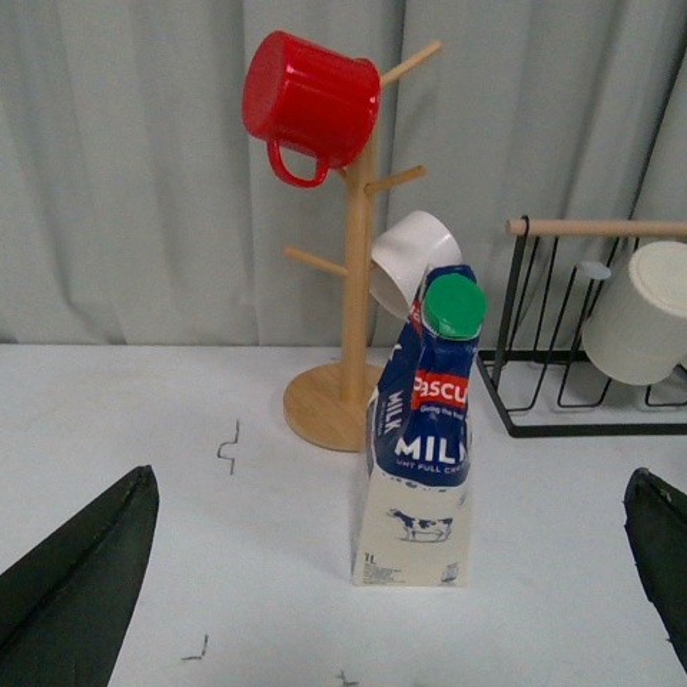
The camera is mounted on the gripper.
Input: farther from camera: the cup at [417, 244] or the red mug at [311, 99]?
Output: The cup
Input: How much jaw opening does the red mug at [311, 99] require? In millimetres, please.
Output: 91 mm
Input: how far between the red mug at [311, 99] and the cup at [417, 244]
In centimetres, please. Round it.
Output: 16 cm
